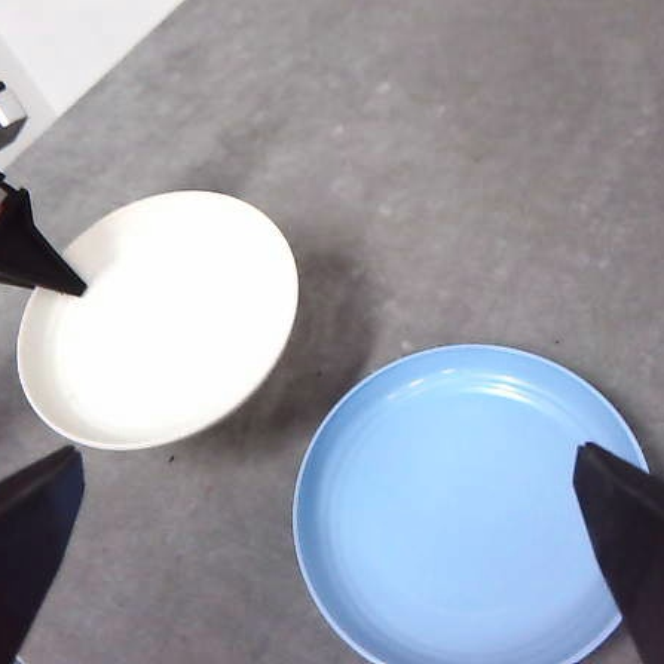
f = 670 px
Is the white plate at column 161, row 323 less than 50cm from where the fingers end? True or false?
True
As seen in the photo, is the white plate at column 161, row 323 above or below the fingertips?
Above
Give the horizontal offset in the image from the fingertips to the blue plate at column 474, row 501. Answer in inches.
Right by 3.3in
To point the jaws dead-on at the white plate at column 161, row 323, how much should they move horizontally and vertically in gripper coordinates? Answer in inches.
Left by 4.6in and down by 4.3in
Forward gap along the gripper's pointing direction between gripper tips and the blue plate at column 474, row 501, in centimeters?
Around 21.9cm
